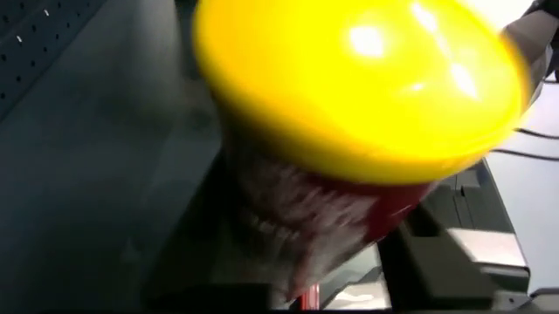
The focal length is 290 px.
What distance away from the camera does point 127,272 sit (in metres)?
0.202

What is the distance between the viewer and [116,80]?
0.295m

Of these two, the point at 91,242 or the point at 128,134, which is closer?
the point at 91,242

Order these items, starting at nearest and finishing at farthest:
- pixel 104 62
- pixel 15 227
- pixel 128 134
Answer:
1. pixel 15 227
2. pixel 128 134
3. pixel 104 62

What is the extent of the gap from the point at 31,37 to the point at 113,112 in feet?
0.380

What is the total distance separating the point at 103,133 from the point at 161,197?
8.7 cm

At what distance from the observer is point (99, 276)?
7.74 inches

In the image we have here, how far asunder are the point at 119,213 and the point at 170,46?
0.686ft

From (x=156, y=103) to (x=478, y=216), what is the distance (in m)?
0.480

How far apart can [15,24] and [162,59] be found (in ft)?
0.416

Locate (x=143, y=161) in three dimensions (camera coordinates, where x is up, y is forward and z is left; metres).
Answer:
(0.001, 0.249, 0.118)

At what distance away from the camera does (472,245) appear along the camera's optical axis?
417 millimetres

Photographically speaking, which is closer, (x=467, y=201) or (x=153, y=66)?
(x=153, y=66)

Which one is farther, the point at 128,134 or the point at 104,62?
the point at 104,62

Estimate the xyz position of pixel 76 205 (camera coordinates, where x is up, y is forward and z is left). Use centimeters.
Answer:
(-3.3, 22.0, 15.6)

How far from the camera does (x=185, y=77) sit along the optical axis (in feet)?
1.012

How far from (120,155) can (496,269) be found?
0.489 metres

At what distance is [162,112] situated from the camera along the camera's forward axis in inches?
10.95

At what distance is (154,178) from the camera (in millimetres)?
242

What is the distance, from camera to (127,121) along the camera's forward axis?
268 millimetres

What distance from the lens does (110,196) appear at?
22.8 centimetres

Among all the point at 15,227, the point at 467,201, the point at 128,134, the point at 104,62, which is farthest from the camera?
the point at 467,201

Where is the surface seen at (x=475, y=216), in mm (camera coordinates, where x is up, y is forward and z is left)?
(-84, 442, -305)
